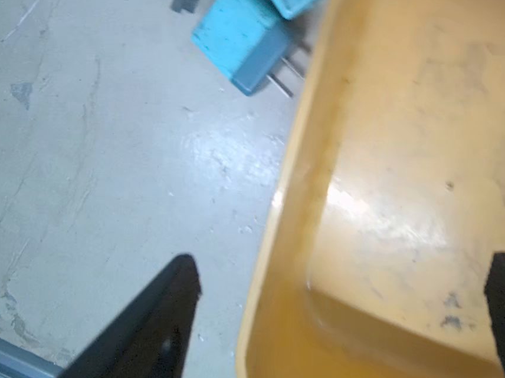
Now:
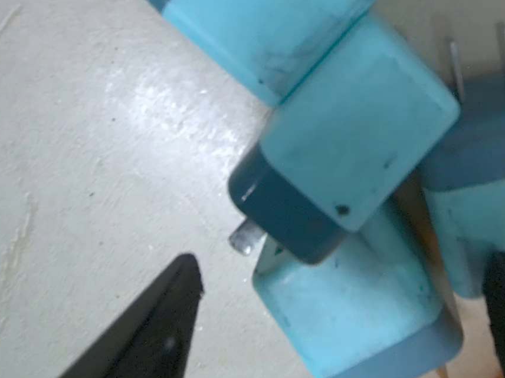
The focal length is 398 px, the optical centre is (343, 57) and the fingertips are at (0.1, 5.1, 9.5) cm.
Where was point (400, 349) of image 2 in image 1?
[262, 45]
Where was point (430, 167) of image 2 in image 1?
out of view
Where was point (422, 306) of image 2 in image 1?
[265, 20]
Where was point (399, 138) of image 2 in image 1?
out of view
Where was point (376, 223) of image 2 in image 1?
out of view
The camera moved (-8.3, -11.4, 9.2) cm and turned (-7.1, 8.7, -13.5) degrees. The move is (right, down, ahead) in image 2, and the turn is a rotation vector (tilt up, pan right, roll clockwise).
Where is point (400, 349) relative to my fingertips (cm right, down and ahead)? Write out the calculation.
Match in image 1: (262, 45)
Lens distortion: small
Without the rotation = (262, 45) rotated by (7.1, -8.7, 13.5) degrees = (207, -33)
Disparity in y = -33 − 349 = -382 px
Pixels from centre = -33 − 57 = -90 px
Depth = (focal length × move down − pixels from centre × move ahead) / disparity = (398 × (-11.4) − (-90) × 9.2) / (-382) = (-4537.2 − (-828)) / (-382) = -3709.2 / (-382) = 9.7 cm
Right of the camera ≈ 1.4 cm
Down from the camera ≈ 6.7 cm
From the fingertips = (right, down, depth) − fingertips = (1.4, 6.7, 9.7) − (0.1, 5.1, 9.5) = (1.3, 1.6, 0.2) cm
Would closing now pinch that exact spot? maybe
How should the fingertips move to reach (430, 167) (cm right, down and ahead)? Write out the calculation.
Match in image 1: out of view, so can't triangulate
Depth ≈ 9.1 cm
Right of the camera = (x − centre x) × depth / focal length = (430 − 343) × 9.1 / 398 = 2.0 cm
Down from the camera = (y − centre y) × depth / focal length = (167 − 57) × 9.1 / 398 = 2.5 cm
From the fingertips = (right, down, depth) − fingertips = (2.0, 2.5, 9.1) − (0.1, 5.1, 9.5) = (1.9, -2.6, -0.4) cm
Would closing now pinch that exact spot? no
